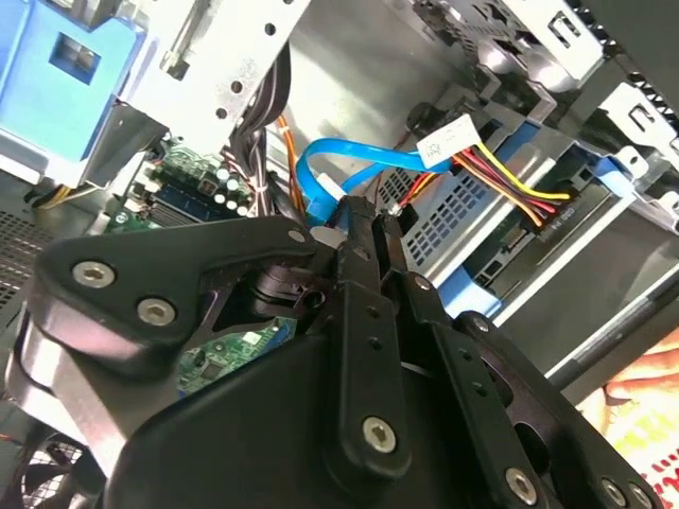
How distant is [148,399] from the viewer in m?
0.066

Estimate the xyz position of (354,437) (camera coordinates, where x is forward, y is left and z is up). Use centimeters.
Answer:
(6.0, -0.3, -2.7)

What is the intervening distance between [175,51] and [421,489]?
13.1 cm

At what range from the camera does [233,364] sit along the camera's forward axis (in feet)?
1.270

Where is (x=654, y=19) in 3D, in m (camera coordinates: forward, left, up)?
(0.128, -0.097, 0.071)

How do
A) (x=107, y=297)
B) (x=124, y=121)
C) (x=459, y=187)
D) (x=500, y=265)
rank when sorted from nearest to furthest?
(x=107, y=297)
(x=124, y=121)
(x=500, y=265)
(x=459, y=187)

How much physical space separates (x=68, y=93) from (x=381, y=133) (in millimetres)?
223

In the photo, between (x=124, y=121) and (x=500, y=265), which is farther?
(x=500, y=265)

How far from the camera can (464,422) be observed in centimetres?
7.4

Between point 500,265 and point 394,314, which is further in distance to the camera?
point 500,265

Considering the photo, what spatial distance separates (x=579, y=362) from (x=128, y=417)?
0.216m

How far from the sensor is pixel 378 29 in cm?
27.5

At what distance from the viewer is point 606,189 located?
0.180m

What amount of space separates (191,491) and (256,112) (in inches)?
6.32

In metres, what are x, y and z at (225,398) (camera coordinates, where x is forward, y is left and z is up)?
(0.065, 0.017, -0.023)

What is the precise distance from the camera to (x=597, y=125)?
0.168 metres

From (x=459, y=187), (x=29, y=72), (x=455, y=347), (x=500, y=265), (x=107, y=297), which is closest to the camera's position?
(x=107, y=297)

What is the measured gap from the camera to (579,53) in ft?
0.439

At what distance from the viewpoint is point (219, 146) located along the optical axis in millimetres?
142

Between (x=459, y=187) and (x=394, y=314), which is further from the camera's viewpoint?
(x=459, y=187)

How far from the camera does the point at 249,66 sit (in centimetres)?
13.1

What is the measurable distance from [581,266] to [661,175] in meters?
0.081

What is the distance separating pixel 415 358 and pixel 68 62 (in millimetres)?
125
